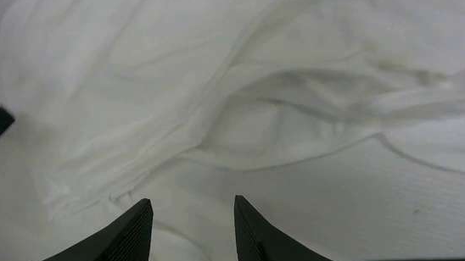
how much further forward from fingertips to the white fabric at (259, 61)
Give it in millimetres. Tell me briefly. Answer: 84 mm in the pointing direction.
Sideways distance, fingertips to the white fabric at (259, 61) (millimetres)? Tell me briefly. Answer: 37 mm to the right, more or less.
